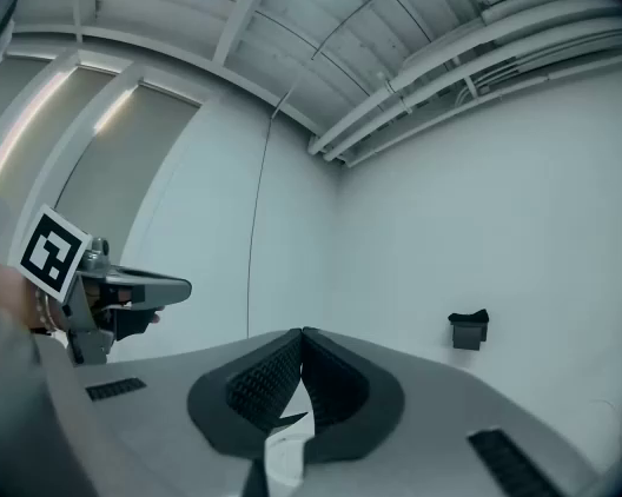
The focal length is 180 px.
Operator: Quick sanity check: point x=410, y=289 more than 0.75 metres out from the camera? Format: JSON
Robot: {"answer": true}
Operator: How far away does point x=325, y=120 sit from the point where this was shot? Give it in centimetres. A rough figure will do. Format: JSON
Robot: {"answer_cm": 171}
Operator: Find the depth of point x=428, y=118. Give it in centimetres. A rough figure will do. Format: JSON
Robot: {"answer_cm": 126}
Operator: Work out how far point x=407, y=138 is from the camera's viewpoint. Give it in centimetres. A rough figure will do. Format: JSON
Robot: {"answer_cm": 140}
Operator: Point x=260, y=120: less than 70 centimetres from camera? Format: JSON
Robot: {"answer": false}
